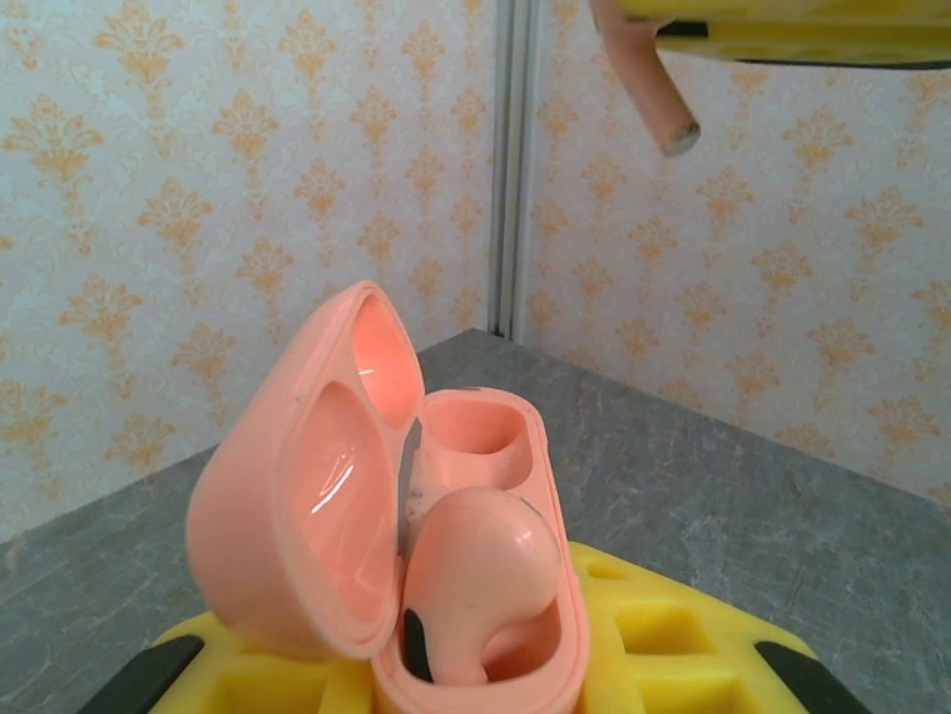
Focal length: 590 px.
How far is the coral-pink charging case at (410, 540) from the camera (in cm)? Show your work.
Actual size ≈ 4.1 cm
Endpoints: (245, 412), (582, 673)
Size in pixels = √((582 − 245)² + (673 − 412)²) = 426 px
Distance = focal length × actual size ÷ size in pixels = 590 × 4.1 ÷ 426 = 5.7 cm
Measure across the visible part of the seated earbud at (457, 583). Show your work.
Actual size ≈ 1.5 cm
Endpoints: (408, 567), (542, 611)
Size in pixels = √((542 − 408)² + (611 − 567)²) = 141 px
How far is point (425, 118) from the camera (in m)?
0.643
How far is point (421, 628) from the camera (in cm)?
5.9
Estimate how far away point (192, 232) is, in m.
0.489
